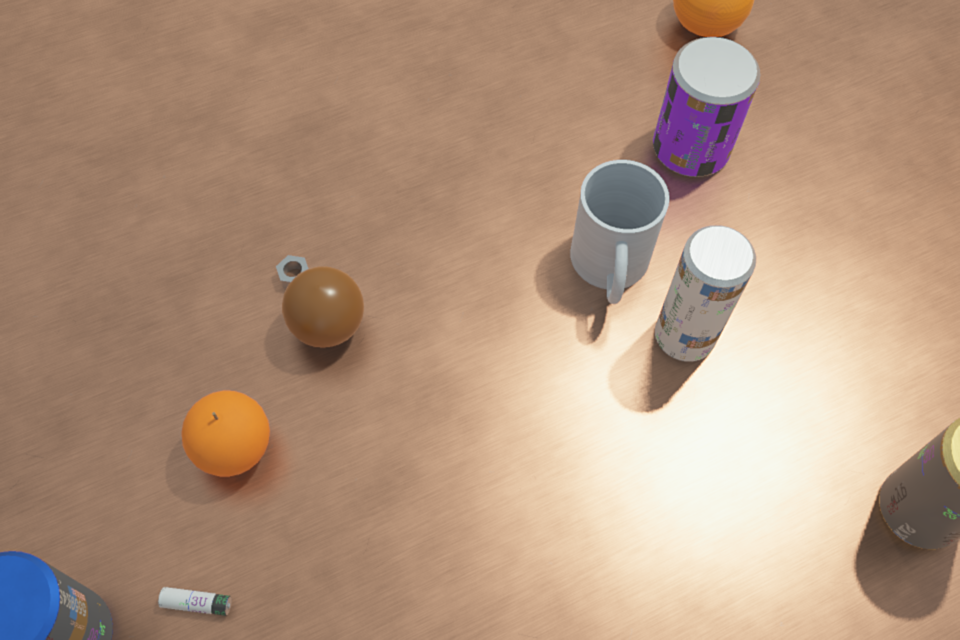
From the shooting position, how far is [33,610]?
0.60m

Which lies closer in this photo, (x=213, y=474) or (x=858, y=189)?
(x=213, y=474)

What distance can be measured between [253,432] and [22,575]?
181 millimetres

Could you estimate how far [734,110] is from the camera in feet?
2.66

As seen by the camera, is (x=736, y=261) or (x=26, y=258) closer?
(x=736, y=261)

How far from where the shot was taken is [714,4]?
918mm

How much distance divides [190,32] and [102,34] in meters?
0.09

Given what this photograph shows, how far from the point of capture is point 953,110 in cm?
93.3

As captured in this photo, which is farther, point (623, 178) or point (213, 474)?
point (623, 178)

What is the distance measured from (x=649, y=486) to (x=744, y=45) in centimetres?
48.2

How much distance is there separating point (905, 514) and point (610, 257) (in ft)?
0.97

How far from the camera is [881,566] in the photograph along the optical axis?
0.73m

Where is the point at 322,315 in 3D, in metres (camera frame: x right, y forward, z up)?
(-0.124, 0.756, 0.004)

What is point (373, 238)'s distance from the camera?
85.9 cm

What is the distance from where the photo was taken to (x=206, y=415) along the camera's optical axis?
0.71m

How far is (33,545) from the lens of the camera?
729mm

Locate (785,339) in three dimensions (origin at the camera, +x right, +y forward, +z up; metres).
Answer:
(0.260, 0.816, -0.017)
